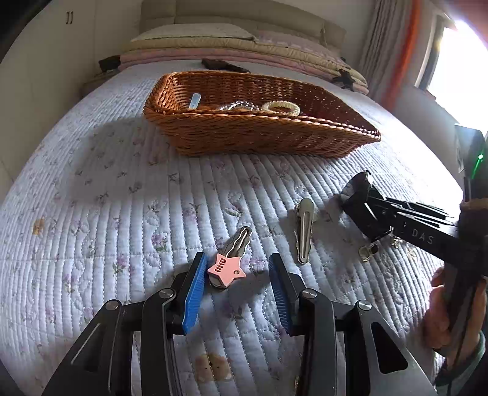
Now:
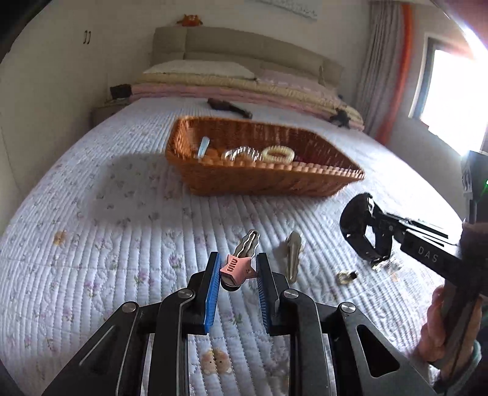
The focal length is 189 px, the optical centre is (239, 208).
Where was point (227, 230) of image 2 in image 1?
[222, 196]
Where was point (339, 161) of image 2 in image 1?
[350, 119]
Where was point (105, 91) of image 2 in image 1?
[94, 65]
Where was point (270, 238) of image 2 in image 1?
[275, 206]
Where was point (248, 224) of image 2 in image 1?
[247, 189]
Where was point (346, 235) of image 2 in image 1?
moved
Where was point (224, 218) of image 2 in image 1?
[219, 181]
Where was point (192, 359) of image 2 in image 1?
[184, 366]
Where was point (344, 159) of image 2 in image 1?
[357, 116]
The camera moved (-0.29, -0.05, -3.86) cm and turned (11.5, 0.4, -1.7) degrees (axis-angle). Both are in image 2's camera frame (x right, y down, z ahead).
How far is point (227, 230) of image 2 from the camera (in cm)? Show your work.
In image 1: (222, 196)
Lens distortion: small
With the camera's turn undone = (222, 196) rotated by (-11.5, -0.4, 1.7) degrees = (220, 234)
Shift in x = 220 - 227 = -7 px, too small to triangulate
Estimated depth ≈ 20.1 cm
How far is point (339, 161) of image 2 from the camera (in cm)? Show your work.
In image 1: (350, 119)
Lens distortion: too large to triangulate
Estimated depth ≈ 29.5 cm
